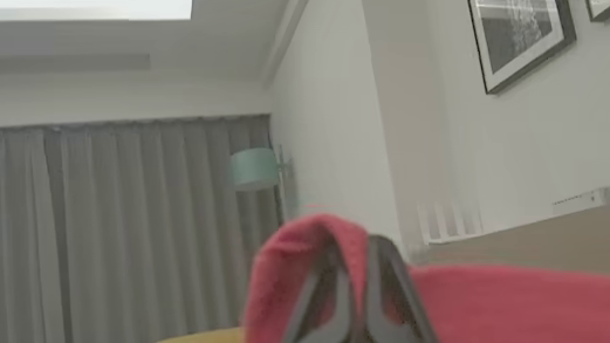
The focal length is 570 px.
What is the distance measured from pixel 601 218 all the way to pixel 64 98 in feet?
11.652

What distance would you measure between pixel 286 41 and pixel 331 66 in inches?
32.84

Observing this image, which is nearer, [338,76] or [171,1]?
[338,76]

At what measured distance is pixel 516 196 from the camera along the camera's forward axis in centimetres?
181.1

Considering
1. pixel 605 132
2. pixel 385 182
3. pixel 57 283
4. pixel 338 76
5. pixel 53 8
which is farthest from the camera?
pixel 57 283

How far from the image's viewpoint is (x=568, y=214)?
1163 millimetres

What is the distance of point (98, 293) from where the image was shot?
3641 mm

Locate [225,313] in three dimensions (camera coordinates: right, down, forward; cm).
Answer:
(-51.5, 92.9, 374.7)

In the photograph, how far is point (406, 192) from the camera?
208.5 cm

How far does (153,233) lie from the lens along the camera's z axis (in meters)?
3.810

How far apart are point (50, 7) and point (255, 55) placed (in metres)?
1.251

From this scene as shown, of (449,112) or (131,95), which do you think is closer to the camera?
(449,112)

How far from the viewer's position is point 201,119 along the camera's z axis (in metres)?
4.073

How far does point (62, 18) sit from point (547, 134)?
2.571 m

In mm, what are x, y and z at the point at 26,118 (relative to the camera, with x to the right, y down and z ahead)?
(-1753, -329, 3774)

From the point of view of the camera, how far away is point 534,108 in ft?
5.563

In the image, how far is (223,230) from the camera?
391.8 cm

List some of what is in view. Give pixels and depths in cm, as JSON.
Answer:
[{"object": "grey curtains", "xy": [14, 286], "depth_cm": 352.9}]
